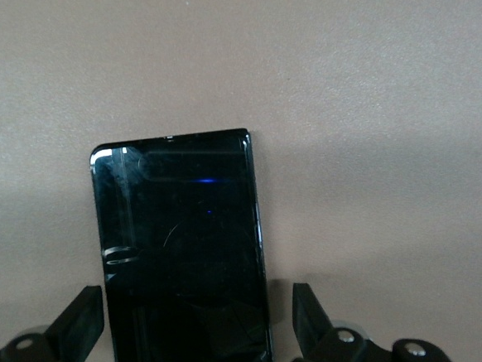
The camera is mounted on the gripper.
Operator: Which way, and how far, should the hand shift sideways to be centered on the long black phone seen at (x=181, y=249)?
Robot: 0.6 centimeters left
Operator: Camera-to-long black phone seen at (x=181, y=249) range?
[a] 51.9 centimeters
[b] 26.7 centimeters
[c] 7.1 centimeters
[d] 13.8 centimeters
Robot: d
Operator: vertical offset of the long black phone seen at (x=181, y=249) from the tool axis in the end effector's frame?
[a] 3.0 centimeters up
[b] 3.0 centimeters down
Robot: a
